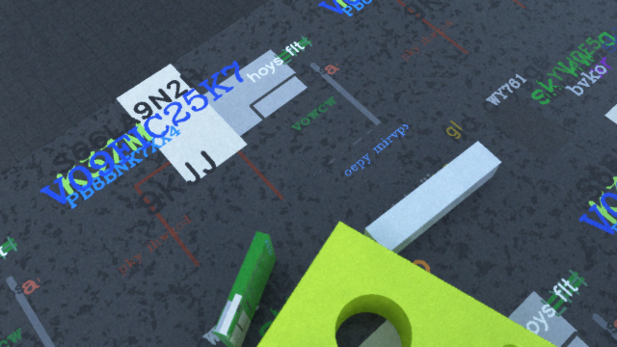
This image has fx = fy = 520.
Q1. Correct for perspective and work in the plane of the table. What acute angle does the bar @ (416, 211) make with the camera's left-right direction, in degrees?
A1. 38 deg

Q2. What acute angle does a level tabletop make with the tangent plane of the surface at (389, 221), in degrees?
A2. 0 deg

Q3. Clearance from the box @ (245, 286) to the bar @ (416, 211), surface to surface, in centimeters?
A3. 5.3 cm

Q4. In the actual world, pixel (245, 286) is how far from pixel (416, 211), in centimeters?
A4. 10.8 cm

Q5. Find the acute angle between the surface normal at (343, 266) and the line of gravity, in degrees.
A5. 0 deg

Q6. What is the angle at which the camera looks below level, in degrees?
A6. 63 deg

